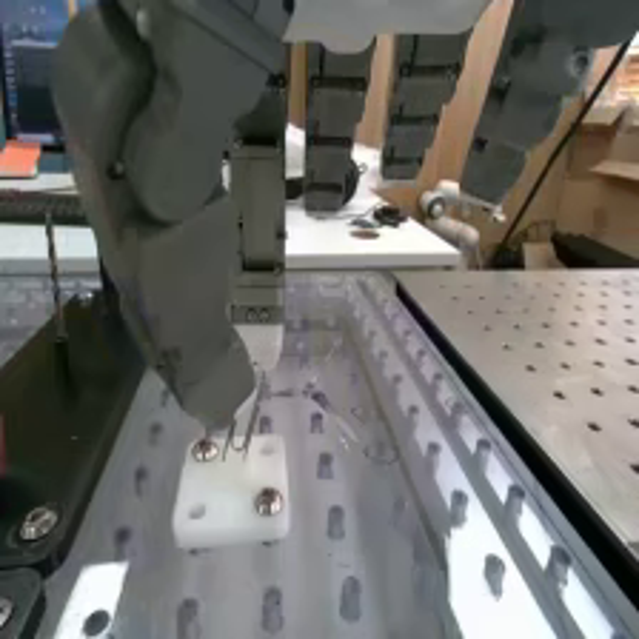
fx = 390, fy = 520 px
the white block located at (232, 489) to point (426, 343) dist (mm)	153
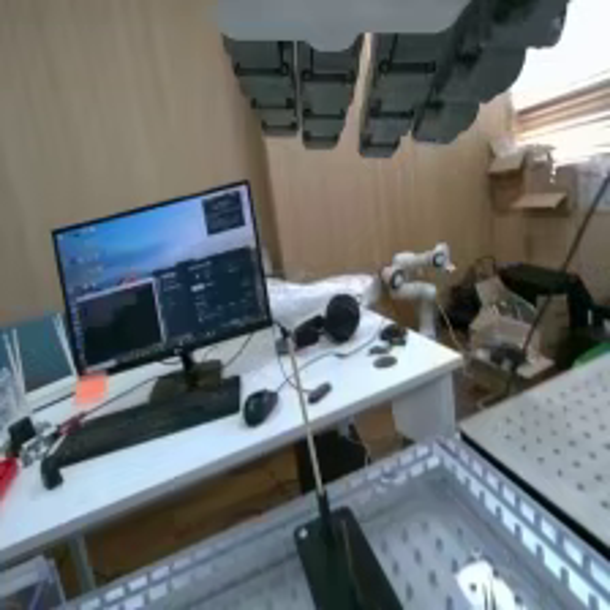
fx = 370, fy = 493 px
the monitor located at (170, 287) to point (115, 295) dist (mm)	144
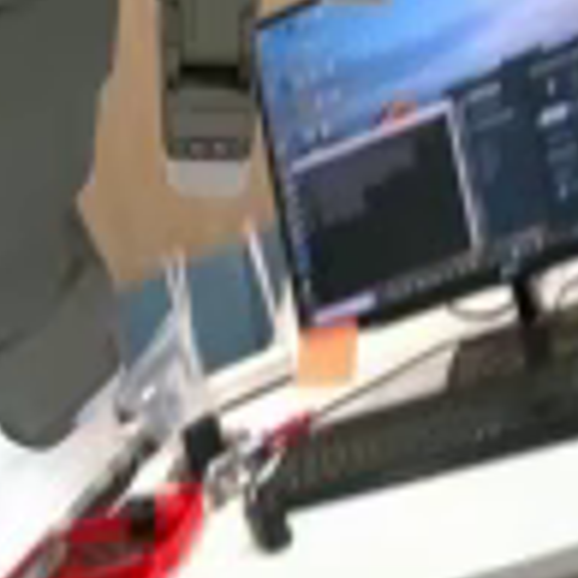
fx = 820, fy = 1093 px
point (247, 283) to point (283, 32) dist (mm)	1532
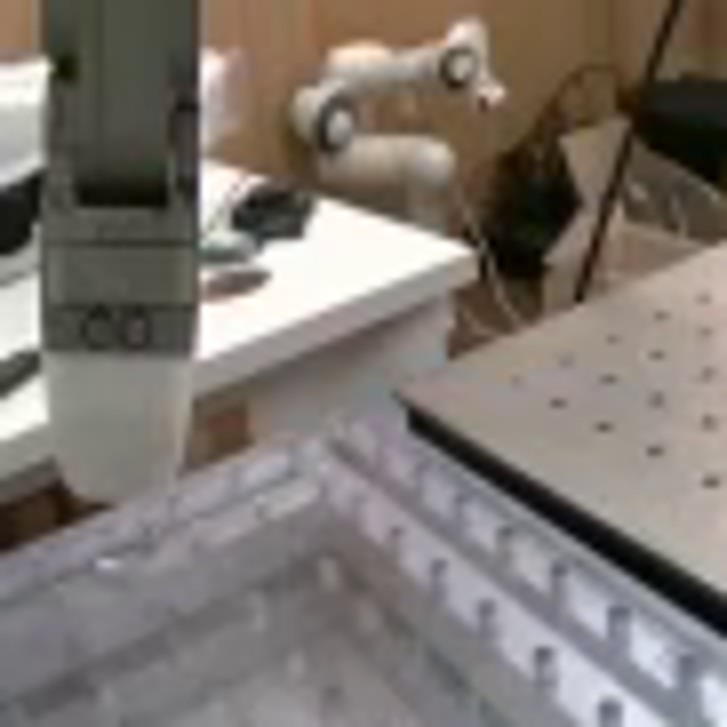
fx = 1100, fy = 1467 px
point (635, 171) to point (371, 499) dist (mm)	2302
